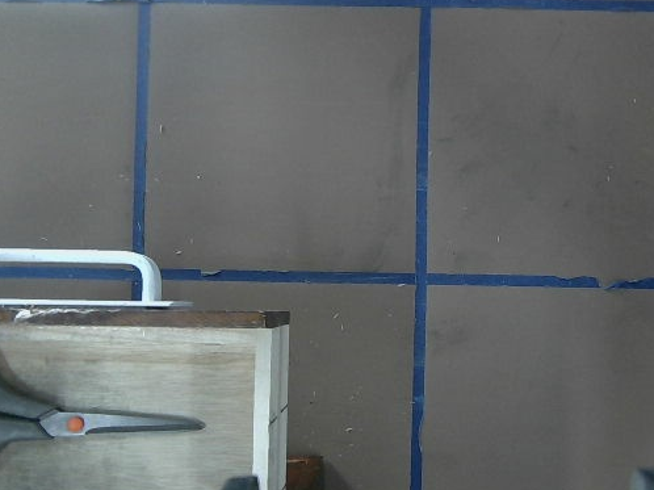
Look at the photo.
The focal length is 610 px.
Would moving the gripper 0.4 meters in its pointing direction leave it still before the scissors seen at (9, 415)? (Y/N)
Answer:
N
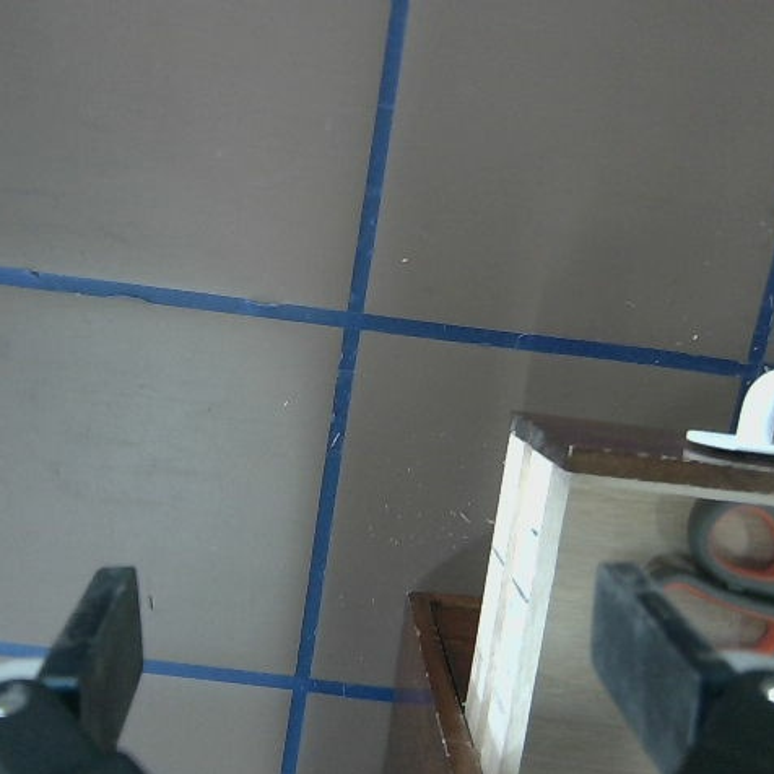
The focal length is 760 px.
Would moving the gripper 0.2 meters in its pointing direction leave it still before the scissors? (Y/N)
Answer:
N
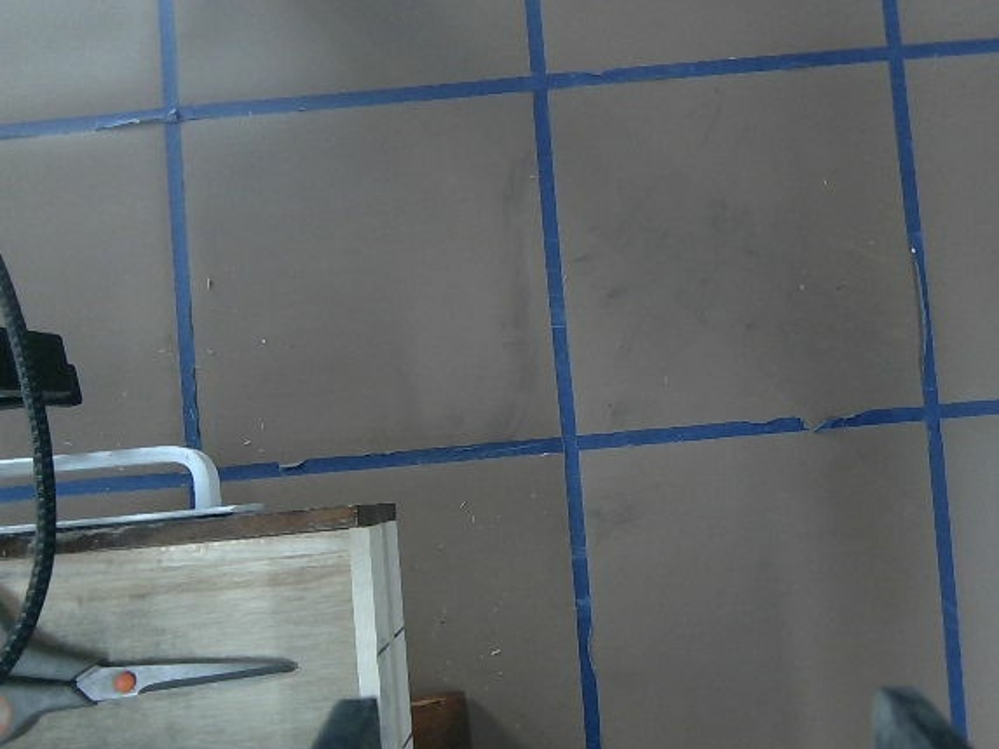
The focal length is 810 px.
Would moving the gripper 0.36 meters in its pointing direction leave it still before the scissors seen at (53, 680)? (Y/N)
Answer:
N
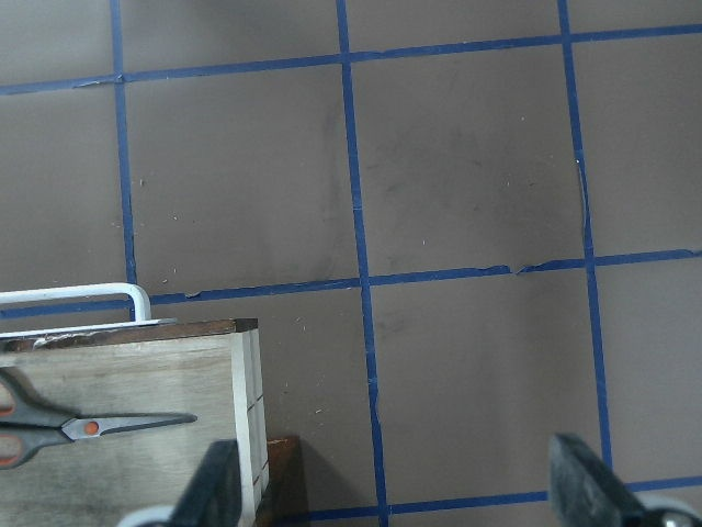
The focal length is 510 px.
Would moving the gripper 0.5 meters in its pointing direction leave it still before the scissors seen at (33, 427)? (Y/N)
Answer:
N
